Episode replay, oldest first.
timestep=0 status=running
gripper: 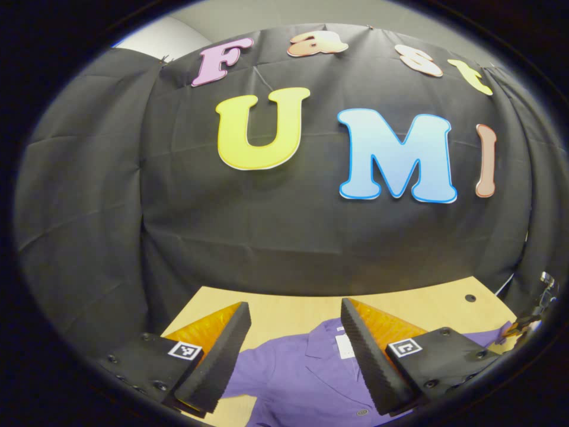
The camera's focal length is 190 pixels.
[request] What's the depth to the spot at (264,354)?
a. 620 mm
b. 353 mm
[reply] b
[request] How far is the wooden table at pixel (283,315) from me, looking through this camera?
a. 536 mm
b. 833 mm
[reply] a
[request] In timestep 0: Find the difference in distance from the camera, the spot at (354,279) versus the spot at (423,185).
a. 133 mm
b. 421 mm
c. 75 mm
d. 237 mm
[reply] a
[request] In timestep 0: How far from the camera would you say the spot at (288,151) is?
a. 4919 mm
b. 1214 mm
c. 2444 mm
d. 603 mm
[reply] d
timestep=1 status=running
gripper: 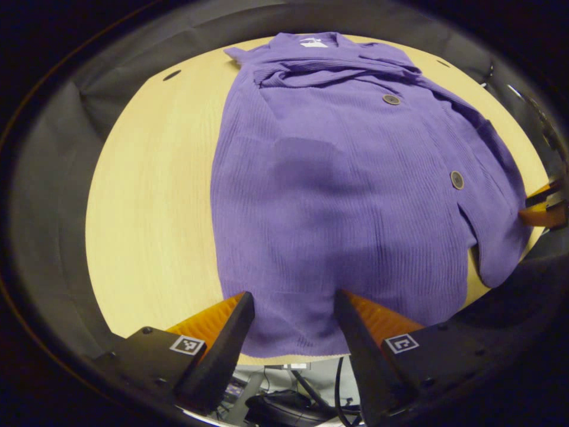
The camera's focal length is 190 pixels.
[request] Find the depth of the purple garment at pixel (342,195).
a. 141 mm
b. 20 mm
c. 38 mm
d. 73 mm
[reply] a
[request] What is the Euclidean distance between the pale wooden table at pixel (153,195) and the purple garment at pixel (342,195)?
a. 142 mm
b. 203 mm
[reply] b
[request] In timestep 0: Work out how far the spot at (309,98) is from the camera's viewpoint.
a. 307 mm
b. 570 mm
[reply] b
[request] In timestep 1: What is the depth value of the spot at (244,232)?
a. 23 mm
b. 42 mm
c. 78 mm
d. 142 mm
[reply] d
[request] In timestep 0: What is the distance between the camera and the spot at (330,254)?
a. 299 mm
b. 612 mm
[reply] b
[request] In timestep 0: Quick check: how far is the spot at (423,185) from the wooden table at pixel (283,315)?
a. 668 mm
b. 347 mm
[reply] a
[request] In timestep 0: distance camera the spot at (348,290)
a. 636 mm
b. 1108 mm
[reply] a
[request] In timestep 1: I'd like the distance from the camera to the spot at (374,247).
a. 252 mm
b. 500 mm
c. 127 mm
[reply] c
